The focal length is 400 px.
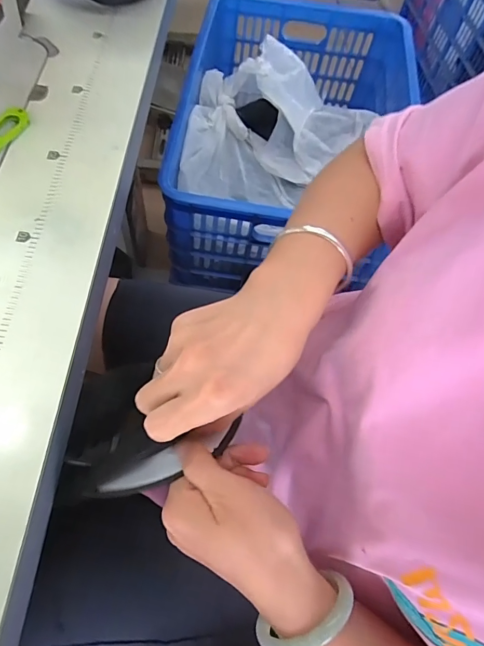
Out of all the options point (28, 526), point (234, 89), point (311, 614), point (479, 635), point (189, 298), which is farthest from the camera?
point (234, 89)

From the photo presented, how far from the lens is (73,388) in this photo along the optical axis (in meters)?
0.30

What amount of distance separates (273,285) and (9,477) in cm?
21.5

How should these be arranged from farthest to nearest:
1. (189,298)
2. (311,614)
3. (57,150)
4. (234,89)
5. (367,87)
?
(367,87), (234,89), (189,298), (57,150), (311,614)

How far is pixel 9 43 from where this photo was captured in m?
0.43

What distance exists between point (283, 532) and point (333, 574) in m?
0.06

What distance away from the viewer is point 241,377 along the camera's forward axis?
226 millimetres

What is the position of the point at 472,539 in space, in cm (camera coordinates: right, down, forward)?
(10.0, 9.6, 17.9)

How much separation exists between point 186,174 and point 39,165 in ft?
1.10

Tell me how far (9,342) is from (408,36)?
0.95 m

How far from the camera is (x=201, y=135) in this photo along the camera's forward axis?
727 mm

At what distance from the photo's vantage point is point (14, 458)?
0.25 m

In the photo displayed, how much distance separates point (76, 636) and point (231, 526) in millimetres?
221

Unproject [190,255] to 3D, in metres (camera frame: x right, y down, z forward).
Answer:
(-0.098, -0.116, 0.718)

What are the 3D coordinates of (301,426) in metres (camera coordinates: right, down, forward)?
(0.045, 0.084, 0.315)

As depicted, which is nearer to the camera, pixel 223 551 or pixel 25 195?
pixel 223 551

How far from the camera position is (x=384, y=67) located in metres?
0.90

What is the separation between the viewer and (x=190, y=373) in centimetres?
22.2

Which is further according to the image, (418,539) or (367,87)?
(367,87)

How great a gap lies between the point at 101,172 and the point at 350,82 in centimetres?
84.1

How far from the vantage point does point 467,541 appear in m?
0.18

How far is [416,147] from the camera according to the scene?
0.29 meters
